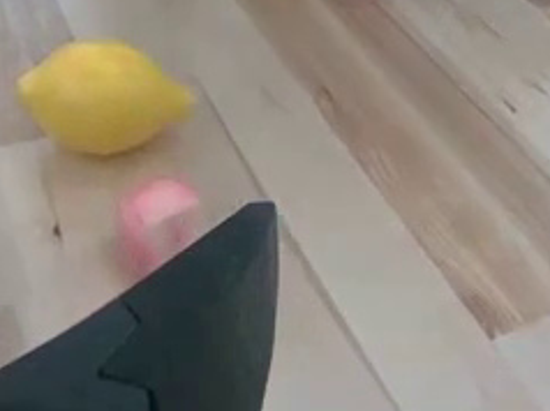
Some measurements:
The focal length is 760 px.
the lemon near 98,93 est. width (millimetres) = 45
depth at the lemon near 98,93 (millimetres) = 269
